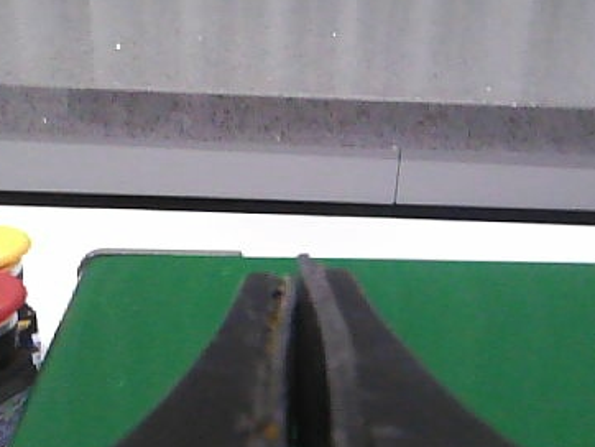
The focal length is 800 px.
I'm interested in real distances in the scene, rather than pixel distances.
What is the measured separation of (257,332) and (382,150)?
487 millimetres

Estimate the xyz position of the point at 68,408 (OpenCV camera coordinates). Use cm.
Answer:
(-8.4, 6.7, 30.5)

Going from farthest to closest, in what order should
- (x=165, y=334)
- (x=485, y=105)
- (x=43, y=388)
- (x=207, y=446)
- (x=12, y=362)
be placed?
1. (x=485, y=105)
2. (x=12, y=362)
3. (x=165, y=334)
4. (x=43, y=388)
5. (x=207, y=446)

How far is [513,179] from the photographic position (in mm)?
593

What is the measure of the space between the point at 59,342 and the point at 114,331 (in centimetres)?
2.2

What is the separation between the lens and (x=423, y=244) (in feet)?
1.863

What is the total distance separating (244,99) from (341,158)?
3.30 inches

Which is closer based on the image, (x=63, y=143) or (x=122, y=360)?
(x=122, y=360)

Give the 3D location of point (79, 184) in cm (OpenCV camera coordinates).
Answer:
(-16.3, -2.9, 60.4)

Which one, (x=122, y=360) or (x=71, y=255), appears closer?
(x=122, y=360)

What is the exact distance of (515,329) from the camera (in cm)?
36.1

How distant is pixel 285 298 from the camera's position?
11.4 cm

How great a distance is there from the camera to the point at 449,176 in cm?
59.2

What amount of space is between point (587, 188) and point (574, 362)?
0.287m

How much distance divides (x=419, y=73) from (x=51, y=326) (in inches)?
12.90

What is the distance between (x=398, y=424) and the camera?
78 millimetres

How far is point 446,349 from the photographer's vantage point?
34.6 cm

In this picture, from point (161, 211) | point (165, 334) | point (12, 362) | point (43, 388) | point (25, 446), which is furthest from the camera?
point (161, 211)

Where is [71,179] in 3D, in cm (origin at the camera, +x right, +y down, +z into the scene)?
(-16.9, -3.3, 60.1)

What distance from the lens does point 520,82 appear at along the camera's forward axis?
602 mm

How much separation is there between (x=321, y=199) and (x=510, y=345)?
275 mm

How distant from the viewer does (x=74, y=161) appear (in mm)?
593

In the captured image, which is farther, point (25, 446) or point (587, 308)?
point (587, 308)
